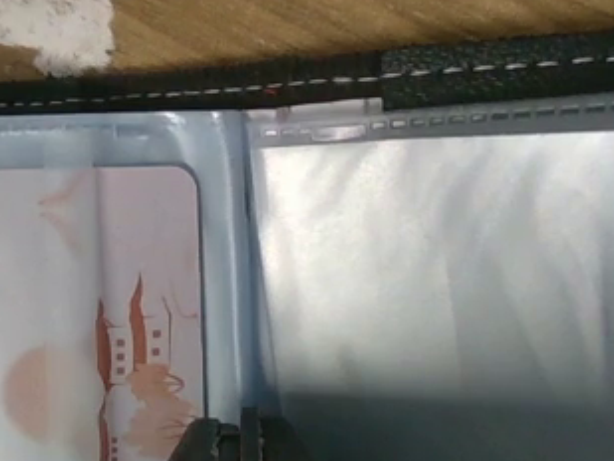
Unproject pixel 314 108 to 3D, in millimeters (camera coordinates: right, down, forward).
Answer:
(1, -14, 89)

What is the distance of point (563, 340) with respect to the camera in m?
0.083

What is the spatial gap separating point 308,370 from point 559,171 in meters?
0.035

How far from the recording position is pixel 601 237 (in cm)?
8.0

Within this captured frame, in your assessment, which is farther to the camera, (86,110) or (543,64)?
(86,110)

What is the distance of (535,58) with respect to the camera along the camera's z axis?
8.3 cm

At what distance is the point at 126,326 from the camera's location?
0.306ft

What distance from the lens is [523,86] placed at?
0.083 meters

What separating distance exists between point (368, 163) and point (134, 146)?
0.028 meters

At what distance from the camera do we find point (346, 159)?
8.6cm

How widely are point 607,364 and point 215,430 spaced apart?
0.139ft

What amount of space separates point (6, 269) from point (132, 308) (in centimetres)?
1.6

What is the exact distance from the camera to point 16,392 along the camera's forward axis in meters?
0.094

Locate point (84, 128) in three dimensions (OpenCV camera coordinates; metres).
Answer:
(-0.027, -0.012, 0.091)

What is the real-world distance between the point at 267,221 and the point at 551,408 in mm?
36

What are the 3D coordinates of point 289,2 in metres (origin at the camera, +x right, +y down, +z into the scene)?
(-0.002, -0.027, 0.093)

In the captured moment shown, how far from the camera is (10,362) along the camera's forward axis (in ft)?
0.306

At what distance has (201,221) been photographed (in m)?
0.092
